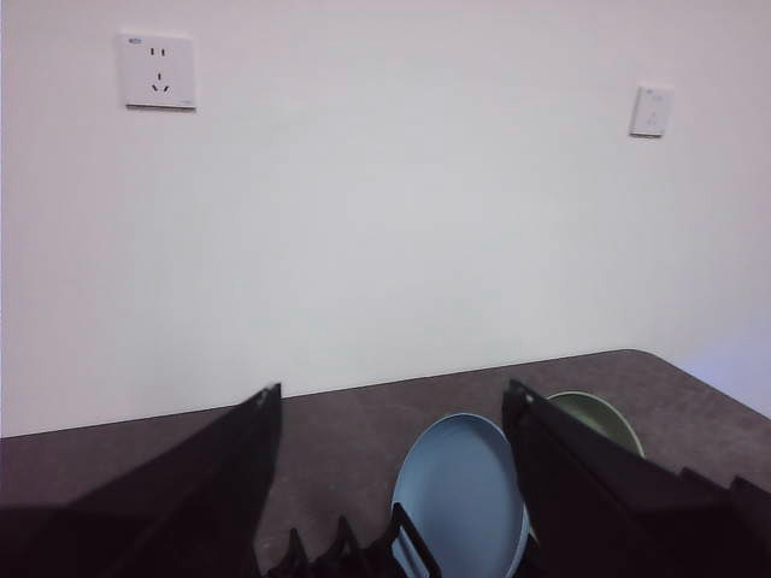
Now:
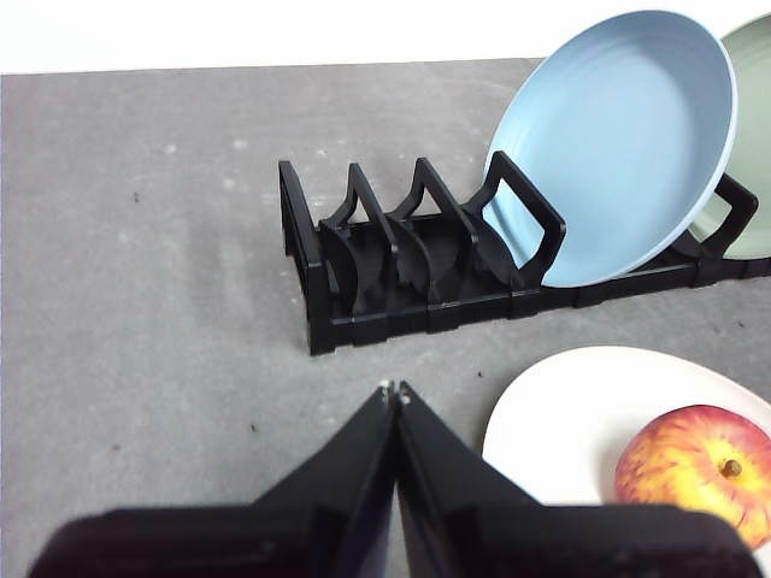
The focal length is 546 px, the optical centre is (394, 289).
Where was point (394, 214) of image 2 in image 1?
[325, 558]
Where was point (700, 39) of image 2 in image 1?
[505, 440]
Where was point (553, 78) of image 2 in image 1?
[430, 445]
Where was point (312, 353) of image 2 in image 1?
out of view
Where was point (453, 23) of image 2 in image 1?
[371, 361]
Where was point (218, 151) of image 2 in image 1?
hidden
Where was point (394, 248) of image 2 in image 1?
out of view
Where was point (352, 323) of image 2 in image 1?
out of view
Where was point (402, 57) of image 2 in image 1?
[334, 387]
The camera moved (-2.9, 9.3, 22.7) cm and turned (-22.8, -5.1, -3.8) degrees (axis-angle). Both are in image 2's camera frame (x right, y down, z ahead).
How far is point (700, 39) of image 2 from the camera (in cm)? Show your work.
In image 1: (505, 440)
Lens distortion: small
Without the rotation = (505, 440) rotated by (22.8, 5.1, 3.8) degrees = (550, 228)
Disparity in y = 228 − 39 = 189 px
Pixels from centre = 228 − 289 = -61 px
Depth = (focal length × move down − pixels from centre × move ahead) ÷ disparity = (546 × 9.3 − (-61) × 22.7) ÷ 189 = (5077.8 − (-1384.7)) ÷ 189 = 6462.5 ÷ 189 = 34.2 cm
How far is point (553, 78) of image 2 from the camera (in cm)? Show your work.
In image 1: (430, 445)
Lens distortion: small
Without the rotation = (430, 445) rotated by (22.8, 5.1, 3.8) degrees = (475, 227)
Disparity in y = 227 − 78 = 149 px
Pixels from centre = 227 − 289 = -62 px
Depth = (focal length × move down − pixels from centre × move ahead) ÷ disparity = (546 × 9.3 − (-62) × 22.7) ÷ 149 = (5077.8 − (-1407.4)) ÷ 149 = 6485.2 ÷ 149 = 43.5 cm
